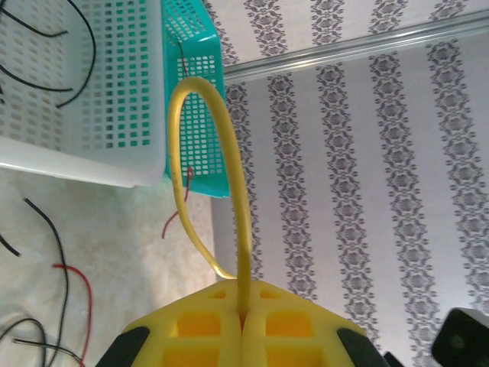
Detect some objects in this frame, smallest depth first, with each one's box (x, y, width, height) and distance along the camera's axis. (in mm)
white plastic basket: [0, 0, 166, 187], 339 mm
teal plastic basket: [162, 0, 67, 197], 616 mm

